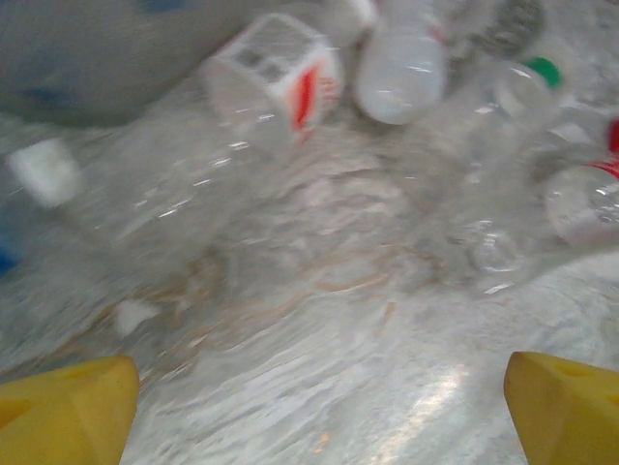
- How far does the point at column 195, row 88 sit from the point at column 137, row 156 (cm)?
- 6.1 centimetres
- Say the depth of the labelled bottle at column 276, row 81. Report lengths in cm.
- 19.5 centimetres
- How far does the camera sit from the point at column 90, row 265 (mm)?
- 210 millimetres
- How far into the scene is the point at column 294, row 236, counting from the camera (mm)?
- 241 millimetres
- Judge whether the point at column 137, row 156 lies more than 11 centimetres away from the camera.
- Yes
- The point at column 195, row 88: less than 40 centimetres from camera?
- Yes
